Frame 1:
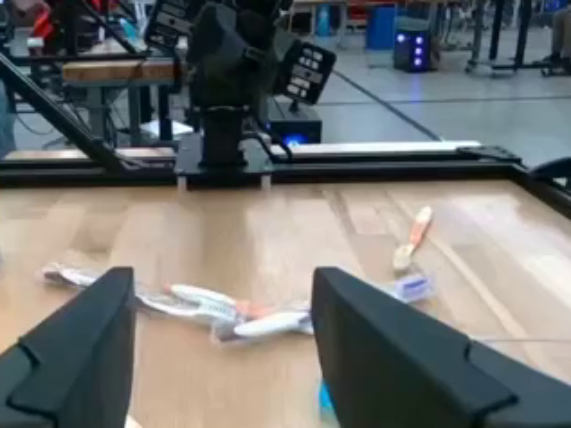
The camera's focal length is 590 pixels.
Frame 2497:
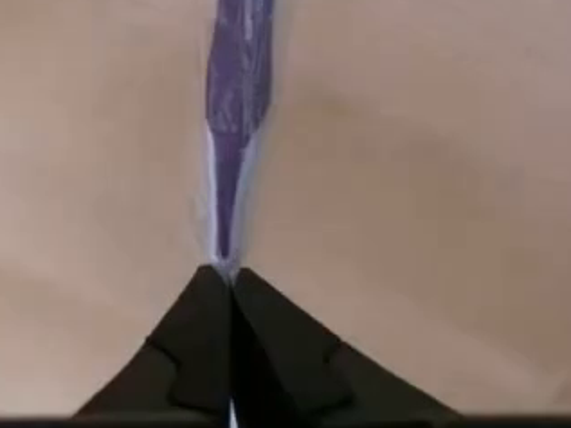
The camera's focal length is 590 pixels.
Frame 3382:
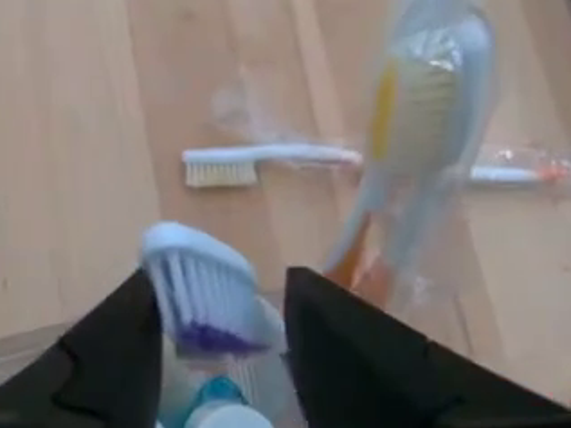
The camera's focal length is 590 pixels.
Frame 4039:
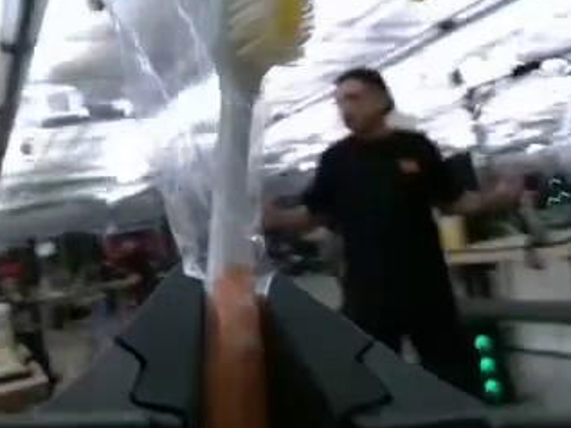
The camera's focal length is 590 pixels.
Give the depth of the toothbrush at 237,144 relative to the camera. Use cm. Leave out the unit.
10.0

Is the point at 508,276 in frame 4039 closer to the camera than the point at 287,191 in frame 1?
no

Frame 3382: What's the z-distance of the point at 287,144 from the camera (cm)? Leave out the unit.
27.3

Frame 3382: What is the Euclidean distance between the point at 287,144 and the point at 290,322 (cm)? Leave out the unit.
17.6

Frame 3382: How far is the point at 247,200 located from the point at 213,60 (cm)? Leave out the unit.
6.9

